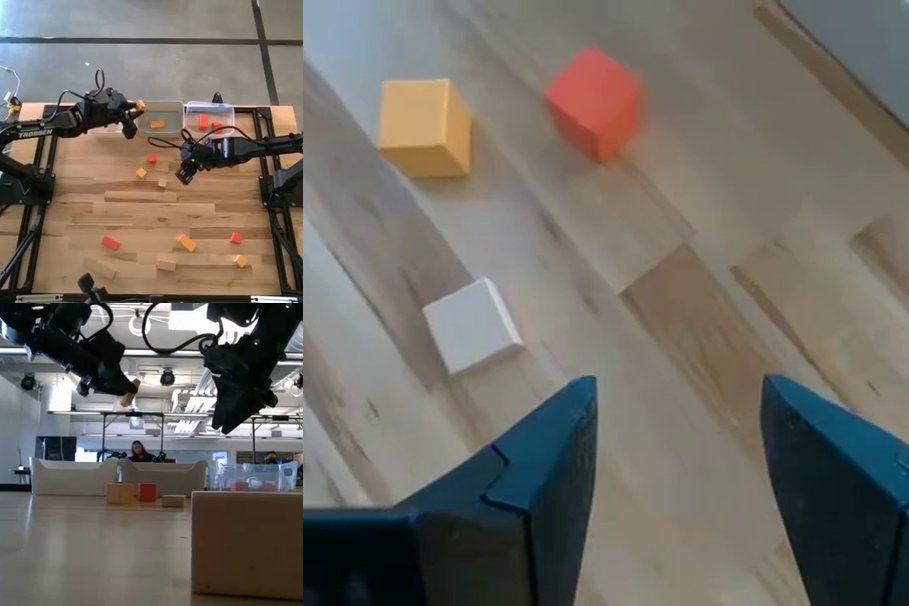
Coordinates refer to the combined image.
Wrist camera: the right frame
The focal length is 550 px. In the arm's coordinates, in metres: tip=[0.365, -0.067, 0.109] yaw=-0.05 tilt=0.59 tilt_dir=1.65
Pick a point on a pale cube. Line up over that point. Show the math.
Pale cube: at (473, 323)
Spot straight below the gripper: (685, 414)
Error right in the image ≈ -0.085 m
Error up in the image ≈ 0.035 m
Image right, in the arm's axes = (cos(yaw), sin(yaw)) = (cos(-0.05), sin(-0.05)) = (0.999, -0.050)
Image up, in the arm's axes = (-sin(yaw), cos(yaw)) = (0.050, 0.999)
Move = error right * image right + error up * image up = -0.085 * (0.999, -0.050) + 0.035 * (0.050, 0.999) = (-0.083, 0.039) m
New position = tip + move = (0.365, -0.067) + (-0.083, 0.039) = (0.282, -0.028) m
Distance to move = sqrt((-0.083)^2 + 0.039^2) = 0.092 m
Lined up already (within 0.02 m)? 0.092 >= 0.02, so no
